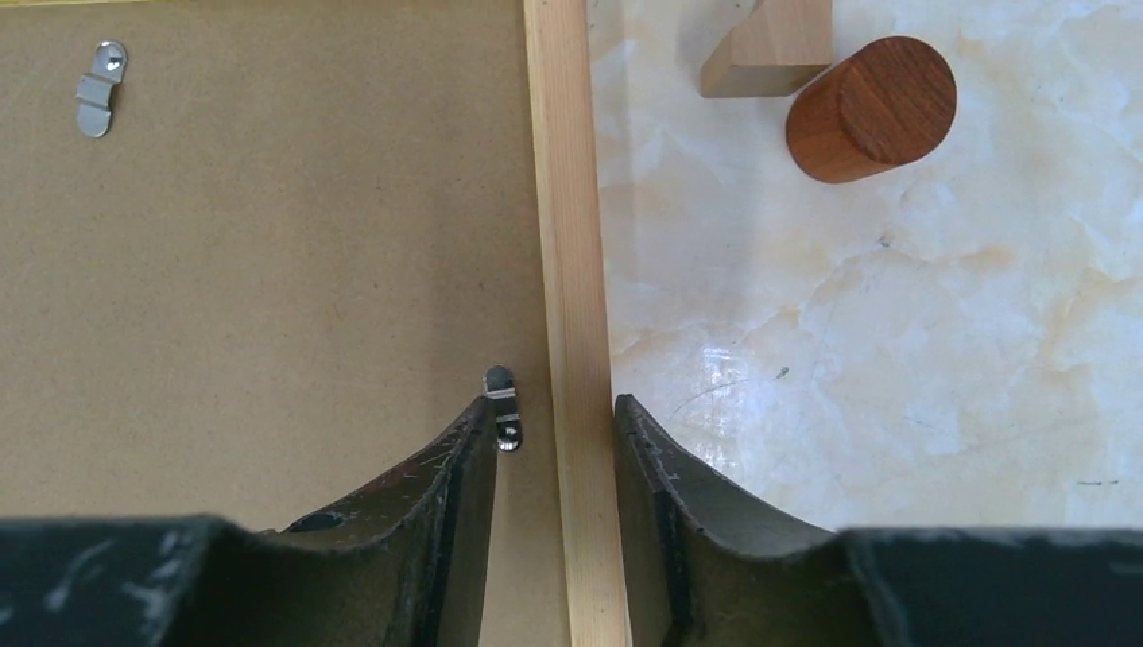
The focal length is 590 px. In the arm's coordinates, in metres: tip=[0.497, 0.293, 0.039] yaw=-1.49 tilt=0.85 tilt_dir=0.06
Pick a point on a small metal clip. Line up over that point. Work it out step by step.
Small metal clip: at (108, 64)
Where the gripper would land: (556, 407)
Error right in the picture ≈ -0.116 m
Error up in the picture ≈ 0.087 m
Picture right, in the arm's axes = (cos(yaw), sin(yaw)) = (cos(-1.49), sin(-1.49)) = (0.081, -0.997)
Picture up, in the arm's axes = (-sin(yaw), cos(yaw)) = (0.997, 0.081)
Move = error right * picture right + error up * picture up = -0.116 * (0.081, -0.997) + 0.087 * (0.997, 0.081) = (0.077, 0.123) m
Target = tip + move = (0.497, 0.293) + (0.077, 0.123) = (0.574, 0.416) m
Distance to move = sqrt(0.077^2 + 0.123^2) = 0.145 m
Lined up before moving (within 0.02 m)? 0.145 >= 0.02, so no
